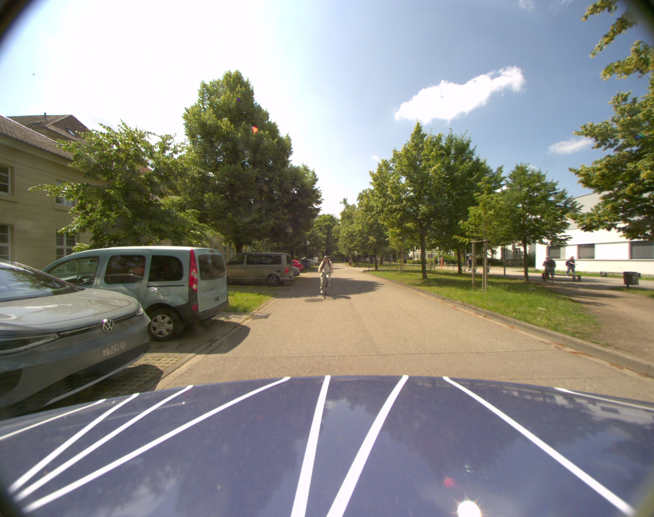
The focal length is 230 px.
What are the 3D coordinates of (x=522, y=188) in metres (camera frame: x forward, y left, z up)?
(13.53, -11.47, 4.24)

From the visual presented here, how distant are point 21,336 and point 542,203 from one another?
18270mm

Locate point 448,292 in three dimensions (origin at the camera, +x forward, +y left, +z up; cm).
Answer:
(974, -511, -133)

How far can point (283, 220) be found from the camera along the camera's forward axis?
14.7 metres

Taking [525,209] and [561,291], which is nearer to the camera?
[561,291]

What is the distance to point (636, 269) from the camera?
18676 millimetres

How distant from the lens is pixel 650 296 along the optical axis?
9.14 m

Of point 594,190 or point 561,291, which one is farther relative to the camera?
point 561,291

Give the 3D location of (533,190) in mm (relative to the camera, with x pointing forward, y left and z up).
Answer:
(12939, -11548, 3988)

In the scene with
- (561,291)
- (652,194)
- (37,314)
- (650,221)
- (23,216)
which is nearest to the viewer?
(37,314)

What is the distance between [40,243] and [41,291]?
16.8 metres

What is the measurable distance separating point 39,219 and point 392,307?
67.1ft

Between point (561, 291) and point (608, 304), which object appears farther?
point (561, 291)

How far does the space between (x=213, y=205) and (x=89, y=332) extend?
10911 millimetres

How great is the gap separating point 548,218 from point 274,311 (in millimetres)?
14287

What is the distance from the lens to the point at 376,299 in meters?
9.25

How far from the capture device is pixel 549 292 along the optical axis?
32.7ft

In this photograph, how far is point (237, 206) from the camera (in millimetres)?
14637

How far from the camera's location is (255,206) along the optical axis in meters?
15.1

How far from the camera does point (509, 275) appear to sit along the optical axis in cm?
2169

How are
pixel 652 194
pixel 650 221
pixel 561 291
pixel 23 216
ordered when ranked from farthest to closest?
pixel 23 216
pixel 561 291
pixel 650 221
pixel 652 194

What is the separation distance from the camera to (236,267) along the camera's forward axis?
43.9ft

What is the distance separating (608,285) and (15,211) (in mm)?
34125
